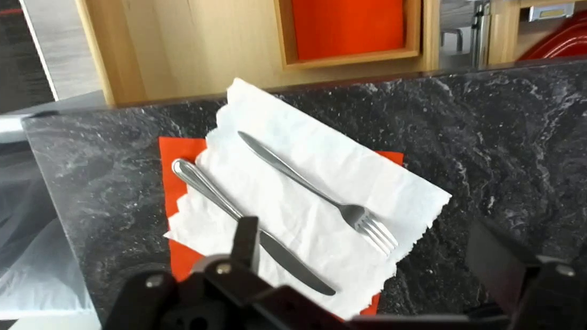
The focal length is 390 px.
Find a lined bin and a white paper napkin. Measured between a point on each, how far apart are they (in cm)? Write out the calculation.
Lined bin: at (8, 213), depth ~ 85.6 cm
White paper napkin: at (418, 198), depth ~ 39.6 cm
Difference across the image ~ 75.2 cm
Depth difference = 85.6 - 39.6 = 46.0 cm
Straight-line distance = sqrt(difference across the image**2 + depth difference**2) = sqrt(75.2**2 + 46.0**2) = 88.2 cm
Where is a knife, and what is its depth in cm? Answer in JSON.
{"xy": [291, 261], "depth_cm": 44.1}
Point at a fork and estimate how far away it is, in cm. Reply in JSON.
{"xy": [357, 215], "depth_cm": 41.1}
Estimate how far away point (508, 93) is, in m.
0.35
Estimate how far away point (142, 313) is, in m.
0.09
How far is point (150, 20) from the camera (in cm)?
50.0
